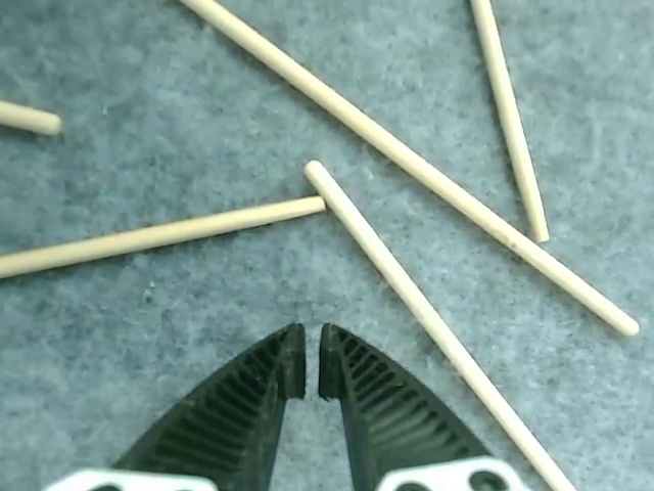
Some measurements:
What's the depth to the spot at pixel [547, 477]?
13.9cm

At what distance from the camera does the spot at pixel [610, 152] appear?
15.0cm

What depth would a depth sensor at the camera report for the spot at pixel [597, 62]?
15.0cm

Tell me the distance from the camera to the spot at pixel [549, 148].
14.6cm

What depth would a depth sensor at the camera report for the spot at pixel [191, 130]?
12.9cm

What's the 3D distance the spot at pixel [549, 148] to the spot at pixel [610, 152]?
2.2cm

